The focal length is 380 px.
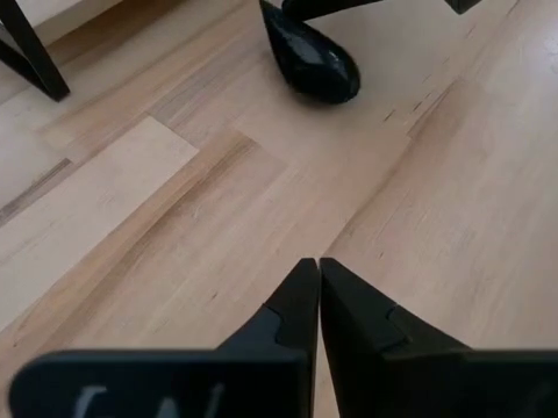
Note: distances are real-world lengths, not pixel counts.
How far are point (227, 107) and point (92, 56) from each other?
100mm

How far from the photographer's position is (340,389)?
0.083 metres

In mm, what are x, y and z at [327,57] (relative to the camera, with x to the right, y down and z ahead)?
(29, -90, 225)

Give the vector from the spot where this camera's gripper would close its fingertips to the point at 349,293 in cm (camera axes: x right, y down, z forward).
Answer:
(0.3, -0.2, -2.9)

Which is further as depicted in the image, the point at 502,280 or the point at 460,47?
the point at 460,47

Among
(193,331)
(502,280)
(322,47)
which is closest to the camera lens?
(193,331)

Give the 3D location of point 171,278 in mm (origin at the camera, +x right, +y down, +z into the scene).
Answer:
(-53, 34, 187)

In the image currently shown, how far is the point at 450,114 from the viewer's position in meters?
0.249

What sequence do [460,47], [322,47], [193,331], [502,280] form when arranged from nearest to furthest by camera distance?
[193,331], [502,280], [322,47], [460,47]

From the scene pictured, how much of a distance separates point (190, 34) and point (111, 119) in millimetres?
89

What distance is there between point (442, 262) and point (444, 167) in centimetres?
6.3

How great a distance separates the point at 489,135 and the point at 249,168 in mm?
159

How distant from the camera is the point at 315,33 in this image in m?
0.235

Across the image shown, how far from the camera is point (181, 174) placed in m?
0.215

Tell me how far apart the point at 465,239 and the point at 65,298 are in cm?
20.9

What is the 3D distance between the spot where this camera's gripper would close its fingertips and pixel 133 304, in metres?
0.111

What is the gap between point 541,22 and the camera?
302 millimetres

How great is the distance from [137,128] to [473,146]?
0.210m

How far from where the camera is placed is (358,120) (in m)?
0.242

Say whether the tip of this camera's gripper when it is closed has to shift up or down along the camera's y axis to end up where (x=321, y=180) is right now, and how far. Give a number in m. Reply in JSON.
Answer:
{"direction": "up", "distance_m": 0.037}

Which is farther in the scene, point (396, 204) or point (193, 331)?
point (396, 204)

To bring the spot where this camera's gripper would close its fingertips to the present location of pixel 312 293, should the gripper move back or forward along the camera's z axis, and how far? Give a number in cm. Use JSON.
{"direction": "back", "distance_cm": 2.9}

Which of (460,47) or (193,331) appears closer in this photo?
(193,331)

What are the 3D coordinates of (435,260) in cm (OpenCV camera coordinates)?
(8.4, 2.8, 20.0)

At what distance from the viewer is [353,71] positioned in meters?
0.230

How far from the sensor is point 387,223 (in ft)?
0.684

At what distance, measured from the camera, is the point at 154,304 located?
18.1 cm
